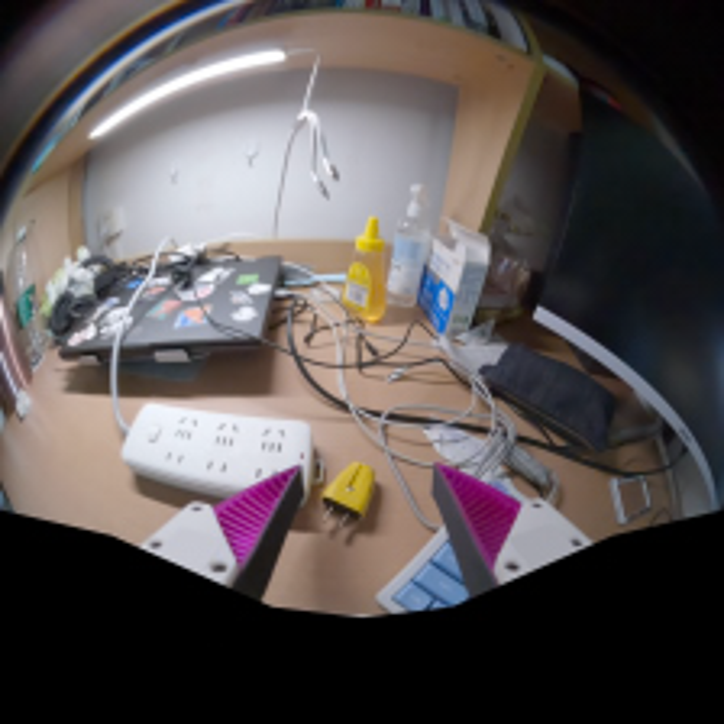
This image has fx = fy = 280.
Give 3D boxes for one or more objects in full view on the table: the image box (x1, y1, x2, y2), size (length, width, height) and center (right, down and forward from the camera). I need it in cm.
yellow plug: [323, 462, 375, 527], [4.8, 3.3, 2.5], [-0.8, 10.2, 20.4] cm

